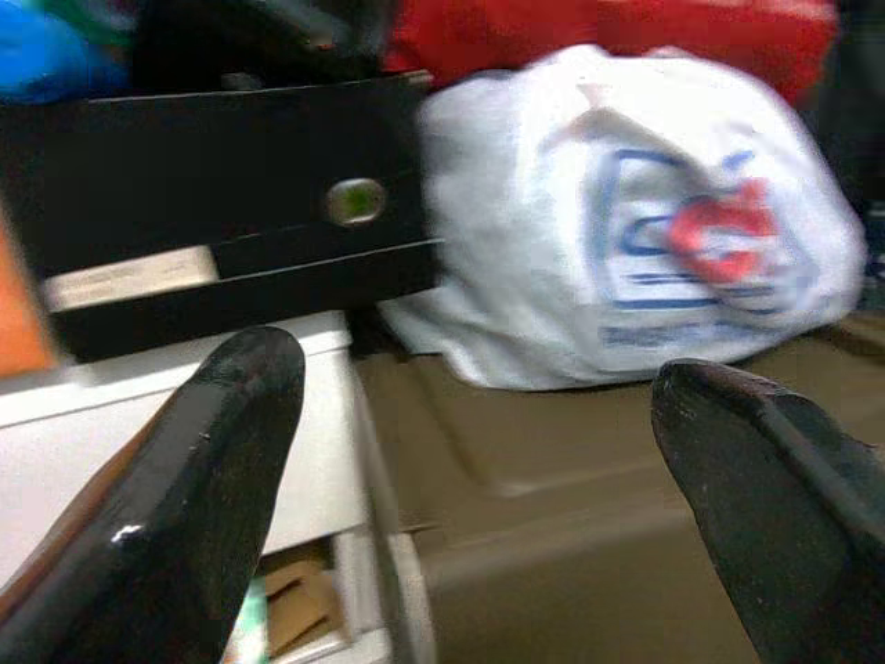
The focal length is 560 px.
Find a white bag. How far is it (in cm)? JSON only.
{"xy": [638, 213], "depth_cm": 34.7}
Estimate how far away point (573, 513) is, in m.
0.27
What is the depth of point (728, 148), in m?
0.36
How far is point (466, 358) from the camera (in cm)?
38.9
